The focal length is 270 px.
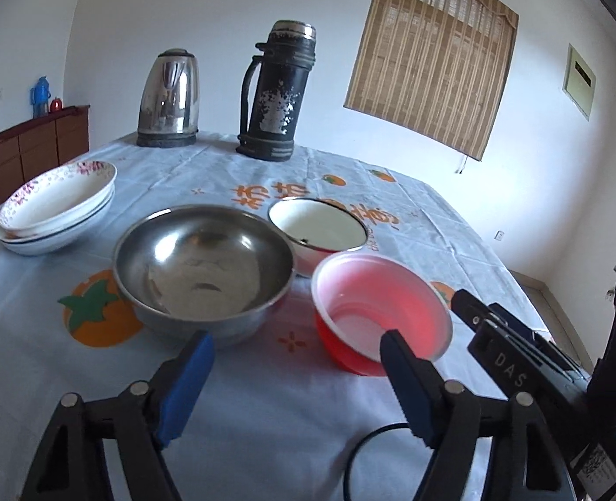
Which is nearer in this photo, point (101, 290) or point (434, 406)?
point (434, 406)

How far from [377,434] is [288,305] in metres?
0.130

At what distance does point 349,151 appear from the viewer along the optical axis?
5.892ft

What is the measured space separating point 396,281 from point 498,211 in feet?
7.907

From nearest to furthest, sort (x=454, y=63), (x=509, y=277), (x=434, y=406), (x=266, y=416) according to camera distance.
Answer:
1. (x=434, y=406)
2. (x=266, y=416)
3. (x=509, y=277)
4. (x=454, y=63)

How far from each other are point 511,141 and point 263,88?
86.12 inches

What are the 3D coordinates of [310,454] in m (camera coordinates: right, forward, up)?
(0.003, 0.127, -0.123)

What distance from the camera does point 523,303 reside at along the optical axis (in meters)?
0.347

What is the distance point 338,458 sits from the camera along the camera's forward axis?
0.128 metres

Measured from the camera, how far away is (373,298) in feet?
0.756

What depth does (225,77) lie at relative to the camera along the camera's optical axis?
4.885 ft

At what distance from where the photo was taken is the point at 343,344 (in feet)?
0.490

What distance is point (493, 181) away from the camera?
5.946ft

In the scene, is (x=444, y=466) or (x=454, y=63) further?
(x=454, y=63)

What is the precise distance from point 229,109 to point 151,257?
179.5 cm

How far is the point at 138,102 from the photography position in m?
1.531

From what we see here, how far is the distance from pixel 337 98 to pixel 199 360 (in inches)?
73.29

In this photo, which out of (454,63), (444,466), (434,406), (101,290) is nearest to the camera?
(444,466)

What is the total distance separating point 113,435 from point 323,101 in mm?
1895

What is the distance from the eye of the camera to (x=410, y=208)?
1.777 ft

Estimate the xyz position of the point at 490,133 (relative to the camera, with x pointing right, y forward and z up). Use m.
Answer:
(1.451, 1.606, 0.943)

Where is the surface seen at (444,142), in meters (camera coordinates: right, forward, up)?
(1.026, 1.706, 0.821)

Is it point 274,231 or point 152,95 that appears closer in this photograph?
point 274,231
